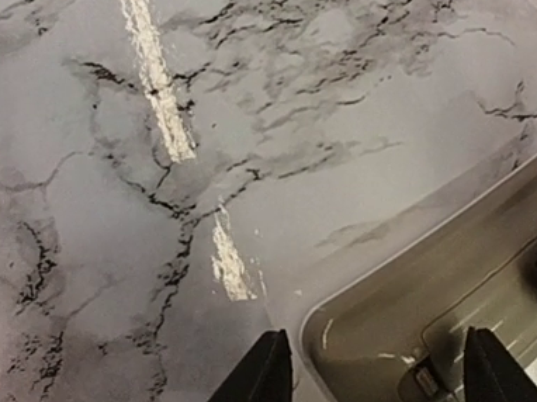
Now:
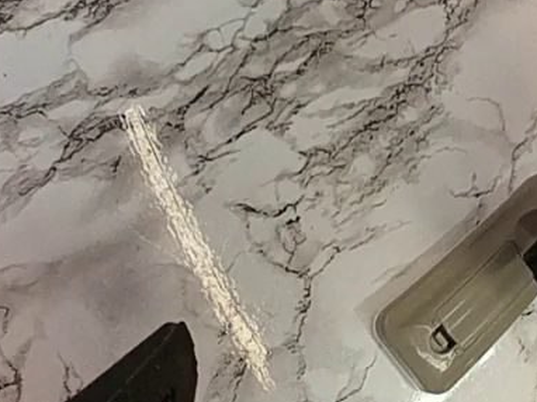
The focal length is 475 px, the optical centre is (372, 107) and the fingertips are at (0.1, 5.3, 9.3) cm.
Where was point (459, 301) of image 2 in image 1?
[470, 309]
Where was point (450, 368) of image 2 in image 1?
out of view
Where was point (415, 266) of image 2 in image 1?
[397, 227]
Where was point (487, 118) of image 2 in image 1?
out of view
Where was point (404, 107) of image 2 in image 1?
out of view
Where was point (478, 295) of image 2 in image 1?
[504, 303]
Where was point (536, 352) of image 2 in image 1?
out of view
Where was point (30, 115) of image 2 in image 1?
out of view
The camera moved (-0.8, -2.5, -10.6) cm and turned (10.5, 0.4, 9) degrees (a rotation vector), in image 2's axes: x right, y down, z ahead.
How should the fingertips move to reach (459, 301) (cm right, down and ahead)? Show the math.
Same point in image 1: (470, 309)
Lens distortion: noticeable, but triangulation still works here
Corrected for the turn = (470, 309) rotated by (-10.5, -0.4, -9) degrees = (517, 401)
Shift in y = 401 − 301 = 100 px
Pixels from centre = 401 − 107 = 294 px
Depth = (focal length × move down − pixels from centre × move ahead) ÷ shift = (475 × (-2.5) − 294 × (-10.6)) ÷ 100 = (-1187.5 − (-3116.4)) ÷ 100 = 1928.9 ÷ 100 = 19.3 cm
Right of the camera ≈ 3.8 cm
Down from the camera ≈ 8.5 cm
Offset = (right, down, depth) − fingertips = (3.8, 8.5, 19.3) − (0.1, 5.3, 9.3) = (3.7, 3.2, 10.0) cm
Between the fingers? no
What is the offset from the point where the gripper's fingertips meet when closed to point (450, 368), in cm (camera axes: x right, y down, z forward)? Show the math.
Same point in image 1: out of view, so can't triangulate
Depth by eye ≈ 18.5 cm
Right of the camera ≈ 3.4 cm
Down from the camera ≈ 11.5 cm
Offset = (right, down, depth) − fingertips = (3.4, 11.5, 18.5) − (0.1, 5.3, 9.3) = (3.3, 6.2, 9.2) cm
Between the fingers? no
